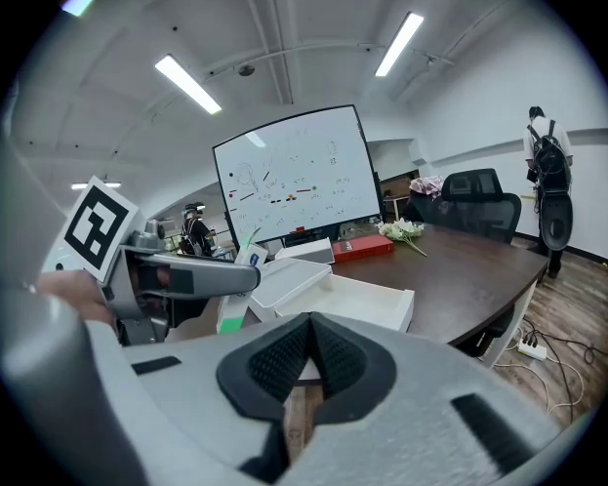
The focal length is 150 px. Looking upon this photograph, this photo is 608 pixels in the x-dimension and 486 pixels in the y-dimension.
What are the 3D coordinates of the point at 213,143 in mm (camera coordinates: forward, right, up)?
(2679, -2088, 2252)

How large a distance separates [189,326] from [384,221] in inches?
50.44

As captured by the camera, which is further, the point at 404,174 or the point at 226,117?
the point at 404,174

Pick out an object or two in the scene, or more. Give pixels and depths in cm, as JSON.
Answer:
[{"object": "package", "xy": [231, 310], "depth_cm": 13.2}]

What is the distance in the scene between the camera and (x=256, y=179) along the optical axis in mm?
1053

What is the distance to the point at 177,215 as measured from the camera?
12.247 feet

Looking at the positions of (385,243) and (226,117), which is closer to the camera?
(385,243)

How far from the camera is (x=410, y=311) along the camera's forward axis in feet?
0.687

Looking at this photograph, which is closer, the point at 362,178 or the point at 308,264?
the point at 308,264

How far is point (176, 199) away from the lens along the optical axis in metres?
3.027

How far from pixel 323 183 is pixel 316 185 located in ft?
0.171

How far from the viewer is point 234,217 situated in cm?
113.9

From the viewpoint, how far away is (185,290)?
3.96 inches

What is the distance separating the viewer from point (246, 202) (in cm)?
110.4

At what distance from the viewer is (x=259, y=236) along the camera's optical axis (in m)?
1.161

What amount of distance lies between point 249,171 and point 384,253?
1.079 m

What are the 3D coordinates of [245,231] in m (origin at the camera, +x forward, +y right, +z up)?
(1.162, -0.481, 0.091)

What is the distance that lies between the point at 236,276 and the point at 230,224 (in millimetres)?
1191
